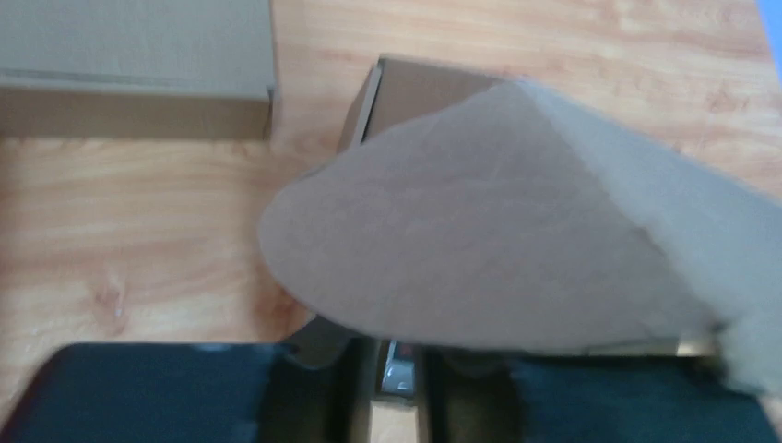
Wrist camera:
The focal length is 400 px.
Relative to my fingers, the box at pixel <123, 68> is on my left.
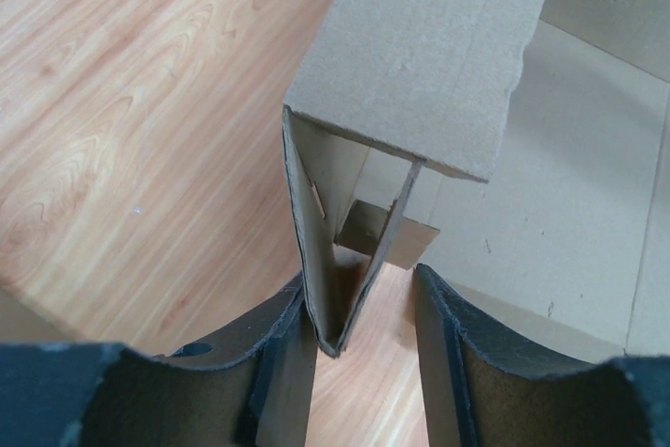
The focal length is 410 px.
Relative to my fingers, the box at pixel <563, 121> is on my right.
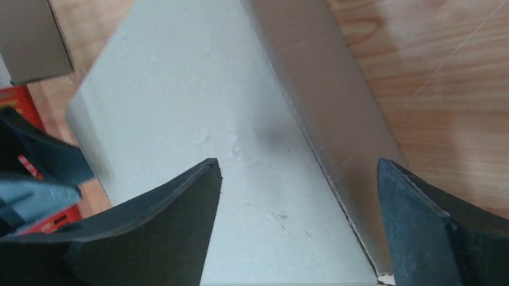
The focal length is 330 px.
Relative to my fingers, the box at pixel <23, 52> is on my left.
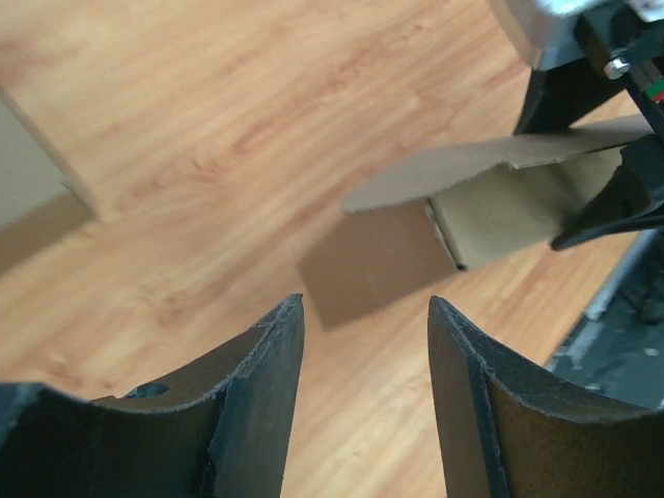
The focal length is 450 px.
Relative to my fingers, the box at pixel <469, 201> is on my right.
